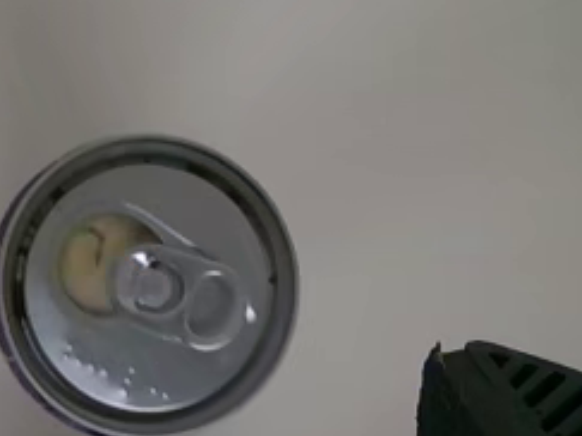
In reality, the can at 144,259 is 5.5 centimetres wide.
